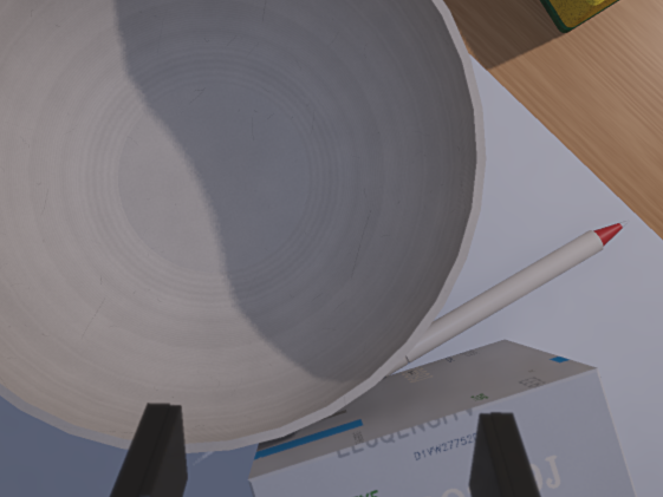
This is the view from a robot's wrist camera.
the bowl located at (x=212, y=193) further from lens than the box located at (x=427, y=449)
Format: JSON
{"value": true}

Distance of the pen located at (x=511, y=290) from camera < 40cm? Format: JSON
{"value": true}

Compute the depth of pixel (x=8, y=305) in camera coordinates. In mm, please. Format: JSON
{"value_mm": 248}

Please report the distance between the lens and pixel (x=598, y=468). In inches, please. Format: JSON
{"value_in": 7.7}

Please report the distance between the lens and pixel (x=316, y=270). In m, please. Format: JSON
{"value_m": 0.281}

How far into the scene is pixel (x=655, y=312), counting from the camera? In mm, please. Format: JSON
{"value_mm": 295}

